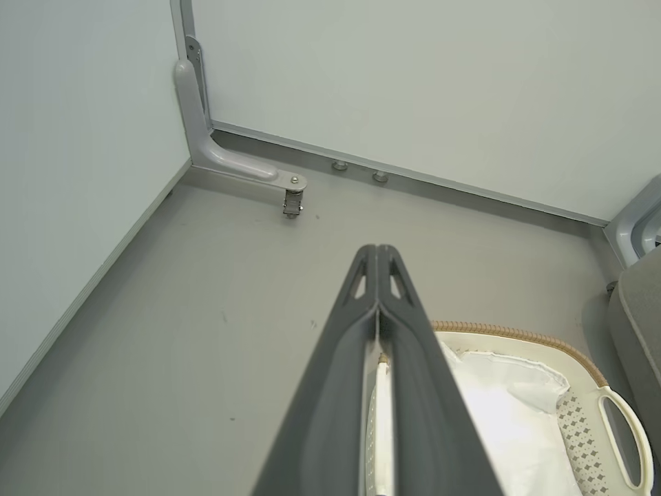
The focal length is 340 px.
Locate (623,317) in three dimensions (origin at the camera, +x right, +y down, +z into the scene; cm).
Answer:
(49.2, 11.8, 50.9)

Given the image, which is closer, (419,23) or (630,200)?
(419,23)

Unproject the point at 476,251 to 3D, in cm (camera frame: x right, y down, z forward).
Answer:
(31.2, 0.8, 69.1)

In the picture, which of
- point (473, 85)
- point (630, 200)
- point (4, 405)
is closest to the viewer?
point (4, 405)

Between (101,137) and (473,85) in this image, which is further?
(473,85)

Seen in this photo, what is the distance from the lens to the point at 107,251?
46.8 cm

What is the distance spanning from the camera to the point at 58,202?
1.205ft

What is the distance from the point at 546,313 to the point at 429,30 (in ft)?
1.814

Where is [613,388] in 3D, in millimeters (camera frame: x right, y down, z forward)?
(487, 246, 527)

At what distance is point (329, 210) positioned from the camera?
2.328ft

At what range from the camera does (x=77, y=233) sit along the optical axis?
1.332 feet

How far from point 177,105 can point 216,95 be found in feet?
0.483

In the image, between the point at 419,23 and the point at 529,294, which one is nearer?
the point at 419,23

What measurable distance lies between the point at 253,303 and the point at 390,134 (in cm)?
40.9

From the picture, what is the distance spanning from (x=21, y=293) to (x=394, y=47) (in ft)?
1.919

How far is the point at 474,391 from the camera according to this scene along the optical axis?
1.469 feet

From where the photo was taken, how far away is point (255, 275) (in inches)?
23.21

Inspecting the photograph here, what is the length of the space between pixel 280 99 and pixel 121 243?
0.370 meters

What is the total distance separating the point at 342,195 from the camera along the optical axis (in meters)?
0.746

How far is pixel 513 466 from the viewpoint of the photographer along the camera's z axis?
0.394 metres

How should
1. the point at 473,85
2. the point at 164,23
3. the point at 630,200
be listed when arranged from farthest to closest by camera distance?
1. the point at 630,200
2. the point at 473,85
3. the point at 164,23

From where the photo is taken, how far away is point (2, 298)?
0.330 m

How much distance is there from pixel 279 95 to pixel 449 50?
316 millimetres
